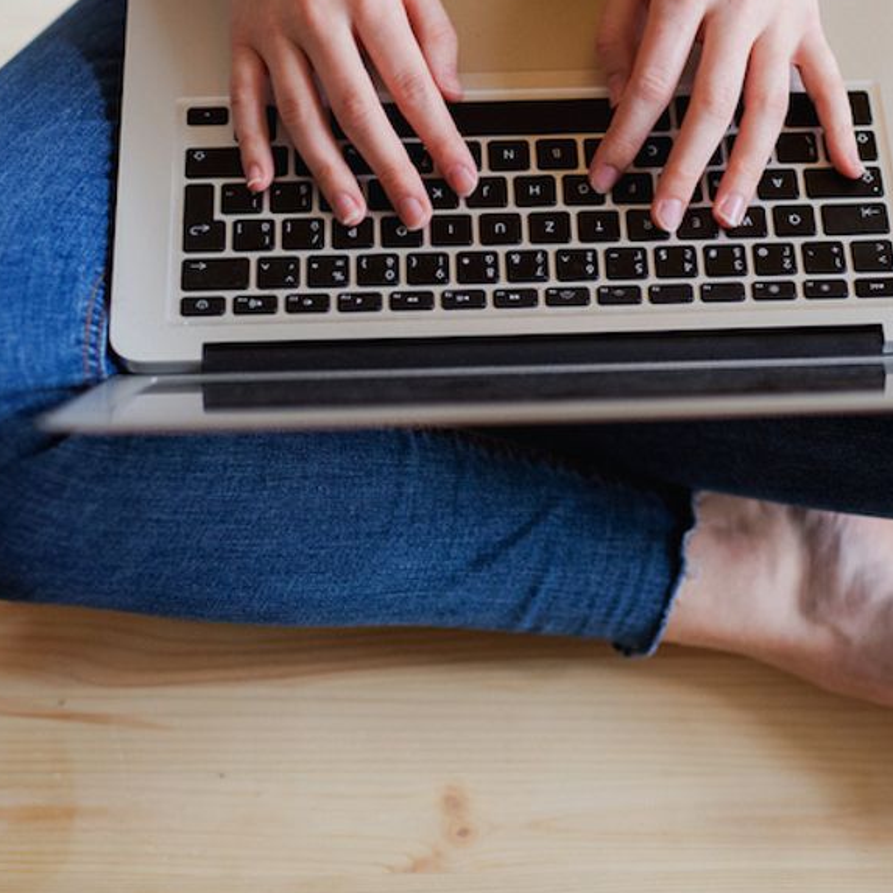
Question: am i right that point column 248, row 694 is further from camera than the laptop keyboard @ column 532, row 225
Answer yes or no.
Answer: yes

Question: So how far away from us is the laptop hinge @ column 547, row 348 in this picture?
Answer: 82.4 cm, roughly.

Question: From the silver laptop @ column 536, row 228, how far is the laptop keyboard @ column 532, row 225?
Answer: I'd say 0.2 cm.

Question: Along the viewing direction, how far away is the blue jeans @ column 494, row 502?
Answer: The camera is 93.0 cm from the blue jeans @ column 494, row 502.

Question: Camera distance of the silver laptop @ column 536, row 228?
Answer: Looks like 84.2 cm.

